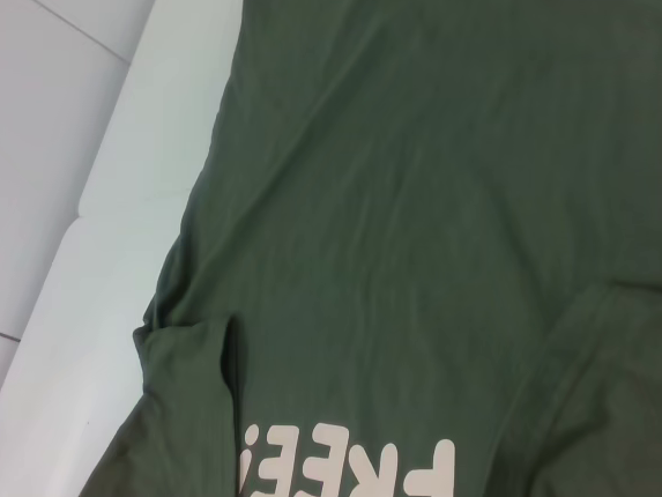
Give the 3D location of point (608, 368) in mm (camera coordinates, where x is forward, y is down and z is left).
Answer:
(309, 53, -123)

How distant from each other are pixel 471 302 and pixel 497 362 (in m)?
0.039

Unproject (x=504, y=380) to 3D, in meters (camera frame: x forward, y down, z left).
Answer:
(0.344, 0.065, -0.085)

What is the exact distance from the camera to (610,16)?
393mm

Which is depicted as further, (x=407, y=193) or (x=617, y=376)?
(x=407, y=193)

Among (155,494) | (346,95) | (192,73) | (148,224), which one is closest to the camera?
(155,494)

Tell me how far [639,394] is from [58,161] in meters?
0.753

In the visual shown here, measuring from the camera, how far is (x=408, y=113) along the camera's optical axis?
0.481 m

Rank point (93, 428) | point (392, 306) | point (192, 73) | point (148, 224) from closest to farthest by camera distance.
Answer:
point (392, 306) < point (93, 428) < point (148, 224) < point (192, 73)

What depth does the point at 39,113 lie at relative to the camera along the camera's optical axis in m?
0.854

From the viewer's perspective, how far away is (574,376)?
1.046ft

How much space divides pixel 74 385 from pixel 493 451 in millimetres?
472

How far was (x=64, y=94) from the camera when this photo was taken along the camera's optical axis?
0.874 metres

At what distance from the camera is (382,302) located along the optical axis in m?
0.423

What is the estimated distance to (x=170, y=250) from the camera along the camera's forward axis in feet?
1.995

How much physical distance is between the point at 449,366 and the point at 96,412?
37.5 centimetres

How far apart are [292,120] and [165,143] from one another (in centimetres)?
21.5

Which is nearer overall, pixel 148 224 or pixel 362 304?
pixel 362 304

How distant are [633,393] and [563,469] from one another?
0.045m

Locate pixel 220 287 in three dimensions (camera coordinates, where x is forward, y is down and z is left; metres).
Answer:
(0.552, 0.031, 0.087)

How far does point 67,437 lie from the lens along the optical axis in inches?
25.04

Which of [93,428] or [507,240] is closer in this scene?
[507,240]

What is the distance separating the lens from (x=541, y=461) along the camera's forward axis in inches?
12.30
